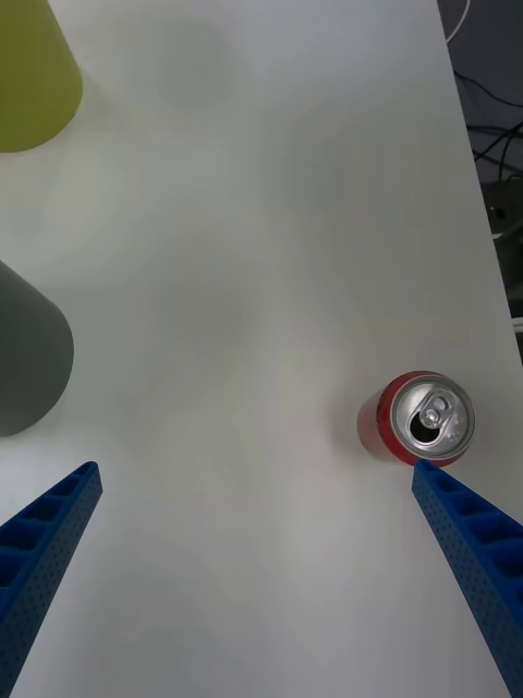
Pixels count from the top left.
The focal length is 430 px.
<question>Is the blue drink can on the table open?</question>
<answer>It's open, but the can is red, not blue.</answer>
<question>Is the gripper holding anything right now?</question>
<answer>No, nothing is between its fingers.</answer>
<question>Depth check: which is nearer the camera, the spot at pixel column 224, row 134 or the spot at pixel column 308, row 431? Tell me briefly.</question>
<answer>The spot at pixel column 308, row 431 is in front.</answer>
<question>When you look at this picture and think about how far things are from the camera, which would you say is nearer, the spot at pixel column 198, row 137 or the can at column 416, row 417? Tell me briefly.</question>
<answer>The nearer one is the can at column 416, row 417.</answer>
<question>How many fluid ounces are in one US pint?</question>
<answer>16 US fluid ounces</answer>
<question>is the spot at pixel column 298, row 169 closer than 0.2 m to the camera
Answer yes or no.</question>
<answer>no</answer>
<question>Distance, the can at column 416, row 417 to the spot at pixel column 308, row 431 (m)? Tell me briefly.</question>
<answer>0.139 m</answer>
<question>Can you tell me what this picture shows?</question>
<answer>A gripper with two blue fingers is above a white table that has an opened drink can on it, with a yellow-green object and a gray object partly in view on the left and some cables beyond the table's edge.</answer>
